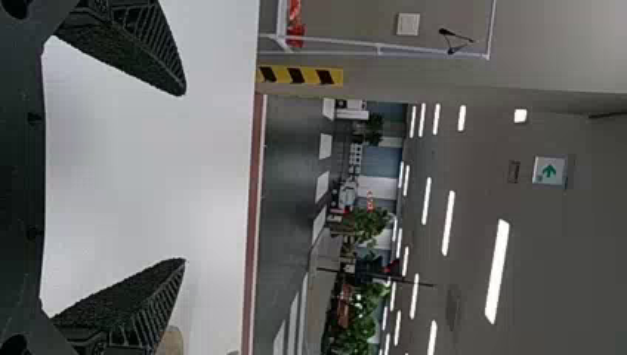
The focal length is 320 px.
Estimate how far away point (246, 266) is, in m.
3.152
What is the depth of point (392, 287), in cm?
1140.5
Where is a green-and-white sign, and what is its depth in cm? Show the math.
Location: (549, 172)
Opposite edges: (548, 183), (550, 156)
Size in the image = √((550 − 548)² + (183 − 156)²) = 27 px
Actual size ≈ 22.4 cm
Depth = focal length × actual size ÷ size in the image = 320 × 22.4 ÷ 27 = 265.5 cm
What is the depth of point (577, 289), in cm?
244.2
